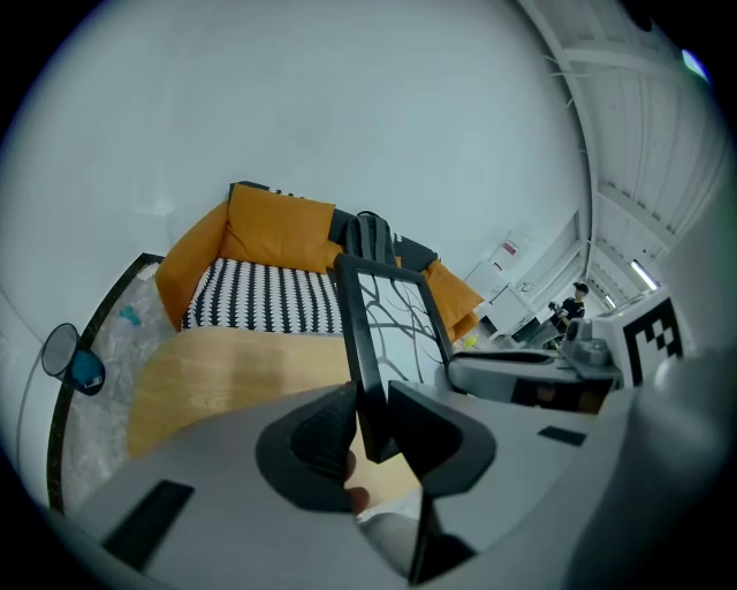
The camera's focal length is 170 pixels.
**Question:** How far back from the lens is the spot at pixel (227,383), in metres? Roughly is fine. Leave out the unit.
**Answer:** 0.32

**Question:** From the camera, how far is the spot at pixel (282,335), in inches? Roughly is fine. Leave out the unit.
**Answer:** 19

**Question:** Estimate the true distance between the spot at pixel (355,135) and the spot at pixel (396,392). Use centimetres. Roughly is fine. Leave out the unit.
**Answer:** 110

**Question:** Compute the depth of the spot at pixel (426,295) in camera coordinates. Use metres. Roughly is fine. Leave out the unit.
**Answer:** 0.16

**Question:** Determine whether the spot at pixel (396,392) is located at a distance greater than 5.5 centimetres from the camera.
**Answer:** Yes

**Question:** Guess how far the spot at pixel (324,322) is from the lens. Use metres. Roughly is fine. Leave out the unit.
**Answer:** 0.70

